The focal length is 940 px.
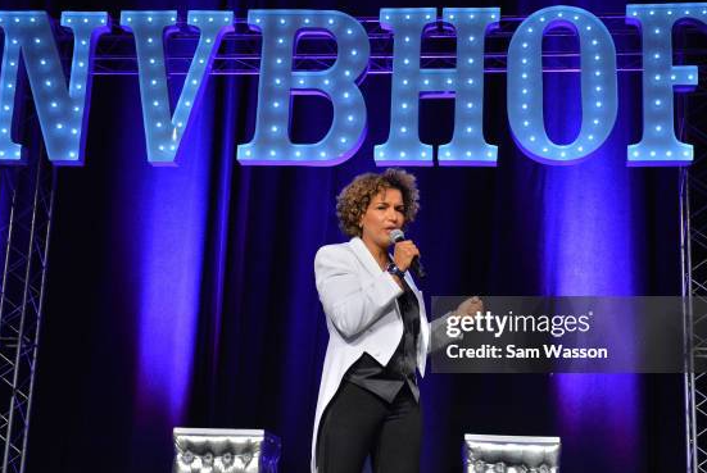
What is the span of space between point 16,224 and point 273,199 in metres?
1.50

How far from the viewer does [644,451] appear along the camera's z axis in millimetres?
4878

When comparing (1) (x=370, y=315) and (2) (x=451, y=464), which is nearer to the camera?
(1) (x=370, y=315)

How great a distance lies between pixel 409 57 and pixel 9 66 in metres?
2.20

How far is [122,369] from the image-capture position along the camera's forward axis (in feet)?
17.3

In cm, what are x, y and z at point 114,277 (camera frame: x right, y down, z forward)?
(-136, 23, 538)

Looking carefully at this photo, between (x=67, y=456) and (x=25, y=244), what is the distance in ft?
4.21

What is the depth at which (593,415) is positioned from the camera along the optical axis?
4999 millimetres

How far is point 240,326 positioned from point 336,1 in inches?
79.2

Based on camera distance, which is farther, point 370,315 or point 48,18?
point 48,18

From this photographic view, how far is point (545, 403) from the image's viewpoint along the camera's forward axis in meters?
5.03

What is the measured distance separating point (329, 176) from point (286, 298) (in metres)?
0.73

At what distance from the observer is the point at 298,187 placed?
5326 millimetres

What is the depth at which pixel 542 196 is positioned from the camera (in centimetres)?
525

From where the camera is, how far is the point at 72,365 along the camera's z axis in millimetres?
5293

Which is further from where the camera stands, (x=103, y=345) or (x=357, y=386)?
(x=103, y=345)

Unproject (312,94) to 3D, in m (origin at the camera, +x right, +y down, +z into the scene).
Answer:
(-0.23, -0.79, 5.19)

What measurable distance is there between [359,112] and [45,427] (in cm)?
247

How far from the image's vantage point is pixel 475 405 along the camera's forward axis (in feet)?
16.5

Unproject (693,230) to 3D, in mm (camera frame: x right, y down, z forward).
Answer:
(1816, -34, 5007)

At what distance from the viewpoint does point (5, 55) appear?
17.1 feet
